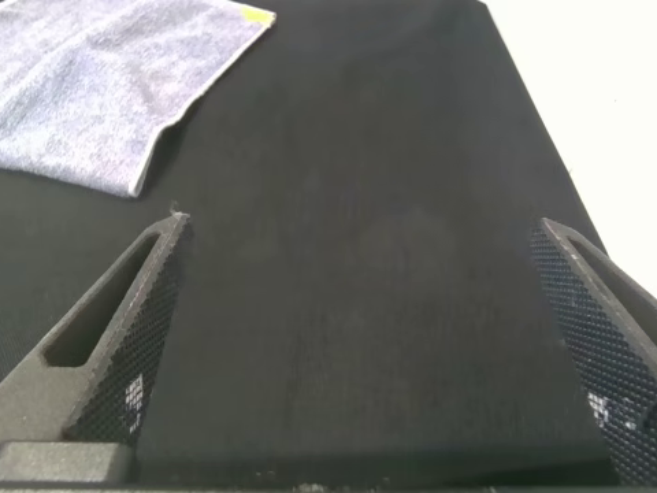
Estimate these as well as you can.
Tell me the distance from the viewpoint to the surface at (164, 459). Answer: 25.6 centimetres
Estimate the camera's range to the surface at (483, 323). Answer: 31.5 centimetres
Not the pixel distance, the real one: how far is the surface at (598, 384) from the surface at (379, 152)? Answer: 35.0 centimetres
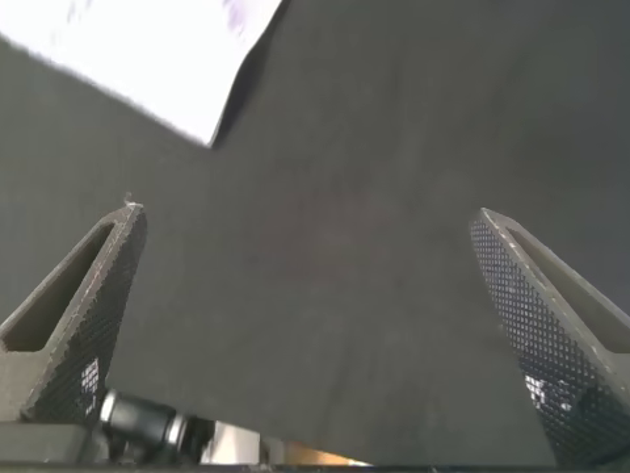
Tell me the distance from the viewpoint to the surface at (96, 32). Answer: 32.8 centimetres
Estimate the camera's range to the surface at (160, 369). Answer: 31.8 centimetres
Not the pixel distance, the real one: how far is the surface at (155, 195) from the surface at (135, 348)? Answer: 12.1 centimetres
